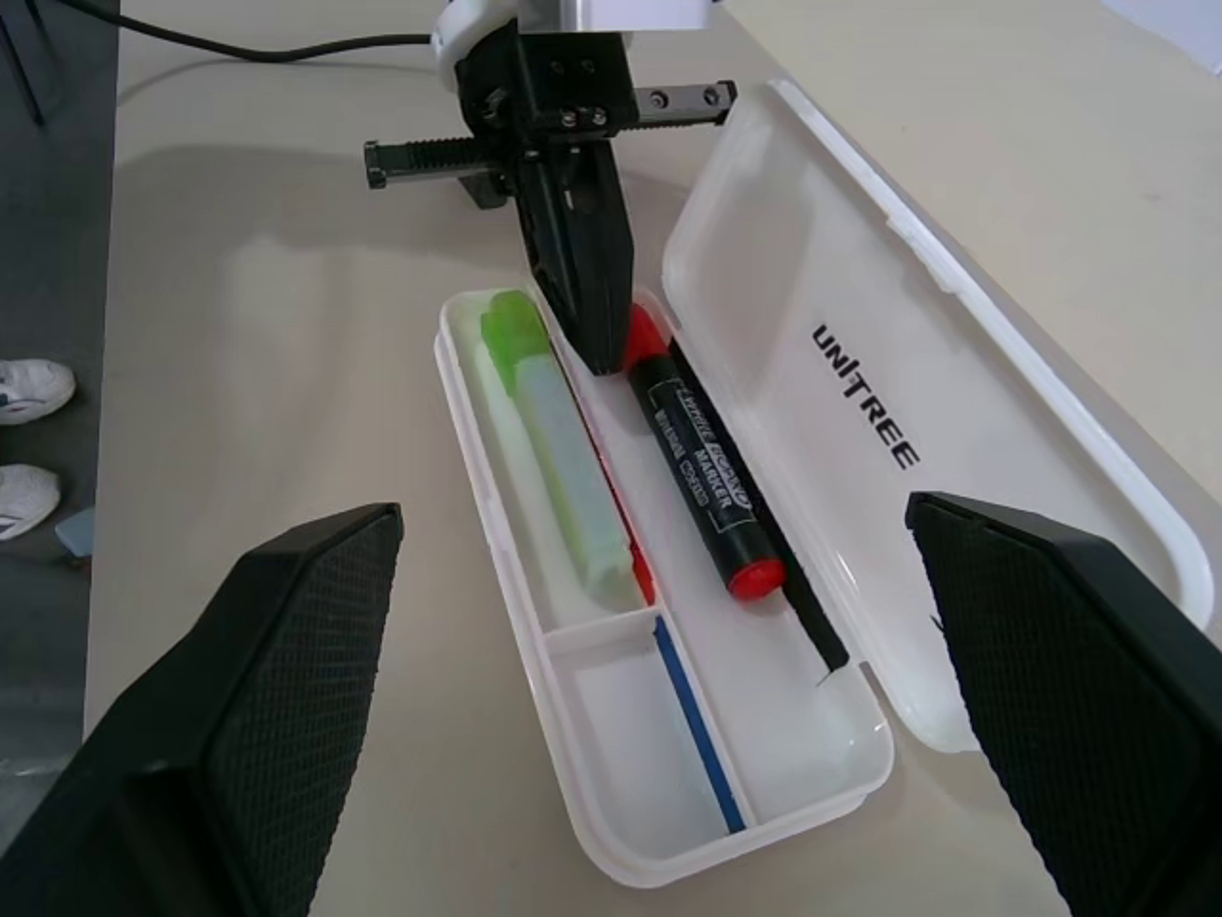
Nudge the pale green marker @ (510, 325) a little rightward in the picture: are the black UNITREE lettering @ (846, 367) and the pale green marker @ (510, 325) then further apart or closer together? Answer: Closer together
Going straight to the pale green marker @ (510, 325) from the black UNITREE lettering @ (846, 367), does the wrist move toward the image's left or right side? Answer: Left
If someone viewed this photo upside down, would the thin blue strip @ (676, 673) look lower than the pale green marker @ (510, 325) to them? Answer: No
